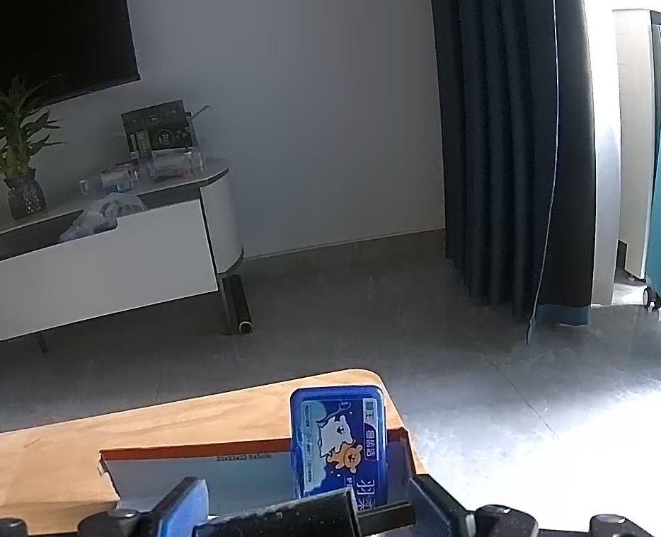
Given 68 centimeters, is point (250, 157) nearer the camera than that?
No.
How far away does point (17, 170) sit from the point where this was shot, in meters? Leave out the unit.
1.22
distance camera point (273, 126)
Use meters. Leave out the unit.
1.53
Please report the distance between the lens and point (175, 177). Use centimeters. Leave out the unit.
130
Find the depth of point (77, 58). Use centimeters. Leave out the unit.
130
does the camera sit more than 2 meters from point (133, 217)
No.
